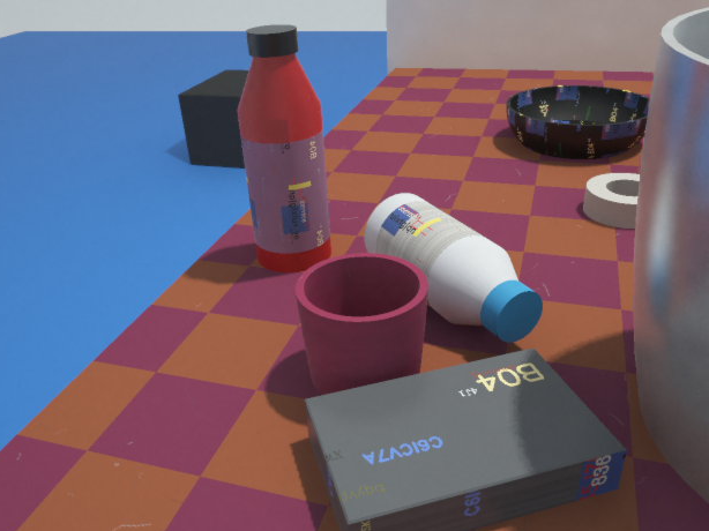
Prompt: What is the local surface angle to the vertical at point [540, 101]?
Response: about 15°

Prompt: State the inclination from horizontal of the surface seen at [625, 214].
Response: about 90°

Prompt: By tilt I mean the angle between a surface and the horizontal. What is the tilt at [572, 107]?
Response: about 63°

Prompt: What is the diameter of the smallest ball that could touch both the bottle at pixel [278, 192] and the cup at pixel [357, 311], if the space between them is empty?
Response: about 83 millimetres

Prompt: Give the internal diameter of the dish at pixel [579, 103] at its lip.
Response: about 128 millimetres

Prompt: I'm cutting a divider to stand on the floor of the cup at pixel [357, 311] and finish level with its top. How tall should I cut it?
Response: about 51 millimetres

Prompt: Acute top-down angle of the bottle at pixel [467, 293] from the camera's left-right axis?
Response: about 62°

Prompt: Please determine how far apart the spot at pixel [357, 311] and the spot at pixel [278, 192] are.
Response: about 101 millimetres

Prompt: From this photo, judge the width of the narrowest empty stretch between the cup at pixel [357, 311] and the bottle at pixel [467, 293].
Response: about 20 millimetres

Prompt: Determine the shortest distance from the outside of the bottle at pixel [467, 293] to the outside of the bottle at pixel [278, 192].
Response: about 32 millimetres

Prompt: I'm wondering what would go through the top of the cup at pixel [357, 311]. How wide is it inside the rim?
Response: about 56 millimetres

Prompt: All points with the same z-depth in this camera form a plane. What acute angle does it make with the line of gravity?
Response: about 29°

